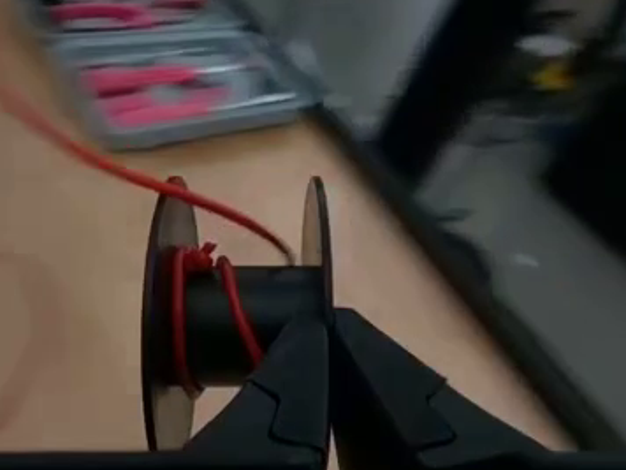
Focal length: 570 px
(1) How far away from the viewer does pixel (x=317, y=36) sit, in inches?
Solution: 94.7 in
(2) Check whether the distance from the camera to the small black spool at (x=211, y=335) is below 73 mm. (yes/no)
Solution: No
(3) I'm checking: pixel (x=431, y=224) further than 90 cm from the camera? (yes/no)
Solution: No
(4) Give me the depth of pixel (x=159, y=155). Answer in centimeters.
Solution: 45.6 cm
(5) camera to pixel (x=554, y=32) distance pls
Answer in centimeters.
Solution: 252.6 cm
